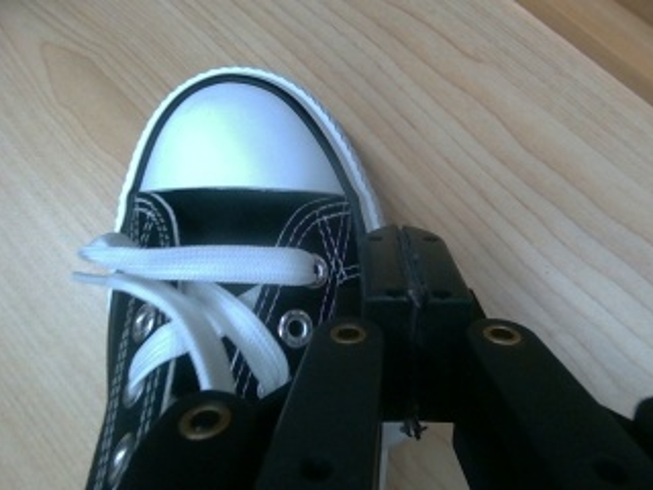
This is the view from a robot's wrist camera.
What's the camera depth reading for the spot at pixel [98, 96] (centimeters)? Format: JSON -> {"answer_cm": 19.9}
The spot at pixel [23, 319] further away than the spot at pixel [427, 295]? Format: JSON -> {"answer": true}
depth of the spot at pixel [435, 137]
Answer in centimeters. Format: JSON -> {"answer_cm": 18.0}
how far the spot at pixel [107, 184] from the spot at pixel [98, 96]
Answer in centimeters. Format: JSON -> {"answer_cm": 4.2}
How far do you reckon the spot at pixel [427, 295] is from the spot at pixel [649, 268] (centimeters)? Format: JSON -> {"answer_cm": 13.1}
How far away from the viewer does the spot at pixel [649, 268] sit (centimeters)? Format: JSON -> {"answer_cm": 15.9}
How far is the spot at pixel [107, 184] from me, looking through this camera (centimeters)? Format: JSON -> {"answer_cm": 18.8}
